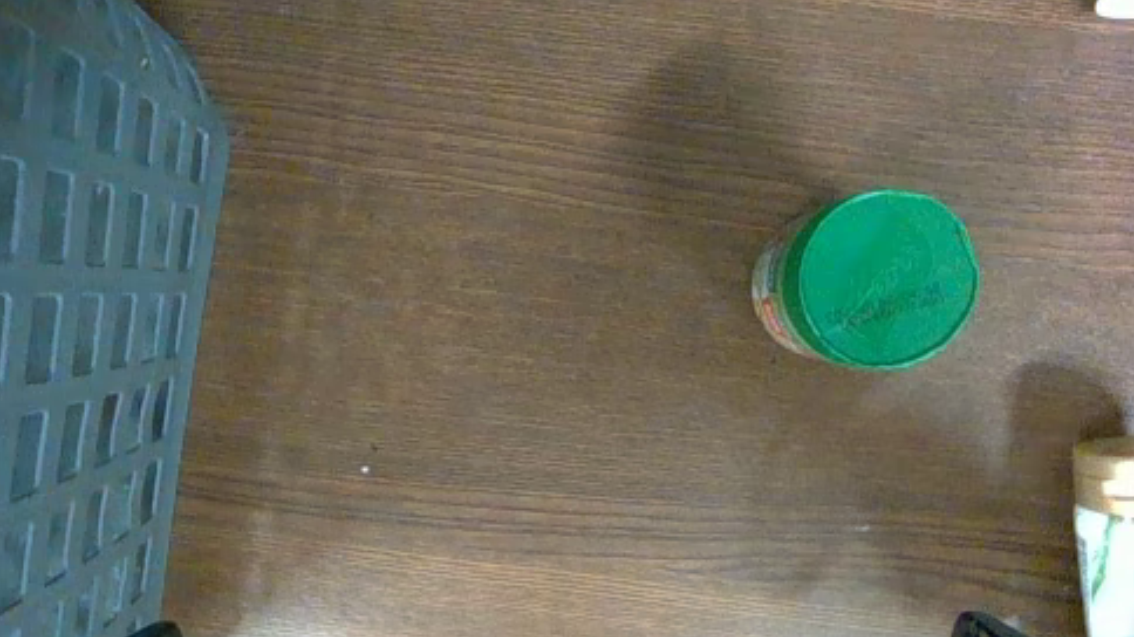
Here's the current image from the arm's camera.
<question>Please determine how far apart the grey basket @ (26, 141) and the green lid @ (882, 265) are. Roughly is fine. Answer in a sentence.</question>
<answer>The grey basket @ (26, 141) and the green lid @ (882, 265) sit about 274 mm from each other.</answer>
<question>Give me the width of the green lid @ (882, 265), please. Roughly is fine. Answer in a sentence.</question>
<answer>The real width of the green lid @ (882, 265) is roughly 68 mm.</answer>
